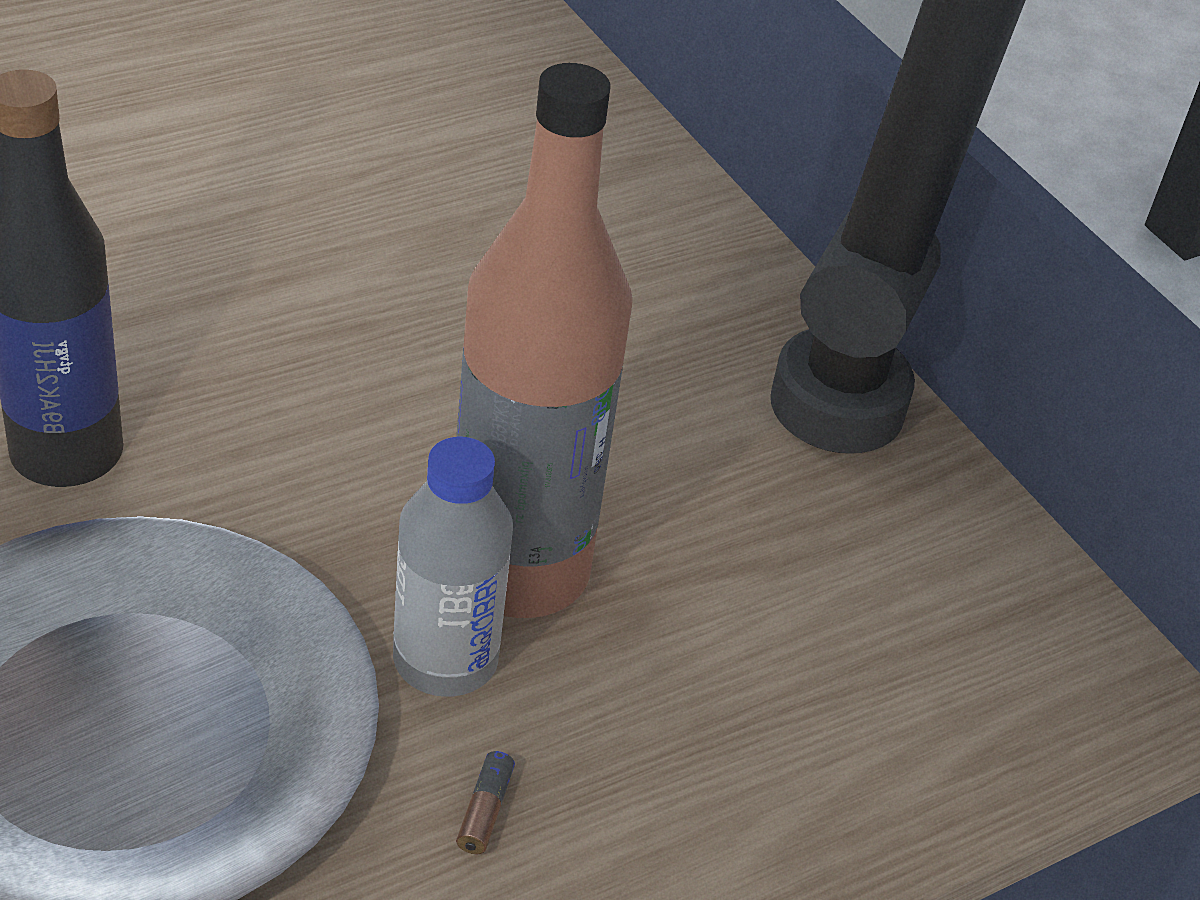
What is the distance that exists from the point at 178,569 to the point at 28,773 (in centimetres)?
13.3

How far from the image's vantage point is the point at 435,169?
1251mm

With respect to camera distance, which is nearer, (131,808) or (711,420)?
(131,808)

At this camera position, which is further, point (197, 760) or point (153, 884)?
point (197, 760)

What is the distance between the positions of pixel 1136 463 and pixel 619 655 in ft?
0.950

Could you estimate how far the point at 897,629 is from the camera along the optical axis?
1.011 metres

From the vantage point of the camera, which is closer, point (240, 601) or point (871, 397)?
point (240, 601)

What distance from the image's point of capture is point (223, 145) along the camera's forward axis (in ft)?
4.085

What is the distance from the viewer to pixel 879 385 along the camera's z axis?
42.96 inches

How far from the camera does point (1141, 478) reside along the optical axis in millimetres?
1008

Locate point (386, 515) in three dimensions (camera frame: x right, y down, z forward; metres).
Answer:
(-0.114, 0.035, 1.030)

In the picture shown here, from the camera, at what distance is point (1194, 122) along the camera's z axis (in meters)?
2.370

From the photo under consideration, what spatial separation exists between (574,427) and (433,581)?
0.318 feet

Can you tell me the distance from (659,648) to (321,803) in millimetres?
200

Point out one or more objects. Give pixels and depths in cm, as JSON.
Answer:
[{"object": "battery", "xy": [485, 802], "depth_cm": 88.9}]

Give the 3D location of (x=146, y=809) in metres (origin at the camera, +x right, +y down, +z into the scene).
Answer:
(-0.207, 0.164, 0.879)

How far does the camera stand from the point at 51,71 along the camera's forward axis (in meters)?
1.283

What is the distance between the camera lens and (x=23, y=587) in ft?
3.124
